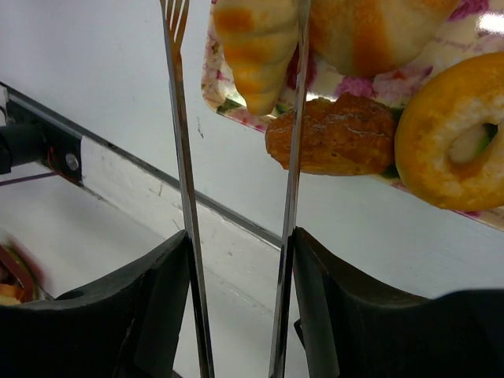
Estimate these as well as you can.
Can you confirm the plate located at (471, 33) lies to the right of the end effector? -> Yep
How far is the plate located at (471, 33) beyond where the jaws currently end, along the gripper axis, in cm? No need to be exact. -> ~12 centimetres
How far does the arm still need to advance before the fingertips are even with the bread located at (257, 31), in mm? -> ~124 millimetres
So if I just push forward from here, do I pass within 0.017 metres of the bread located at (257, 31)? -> Nope
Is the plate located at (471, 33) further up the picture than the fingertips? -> Yep
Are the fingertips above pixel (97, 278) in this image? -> Yep
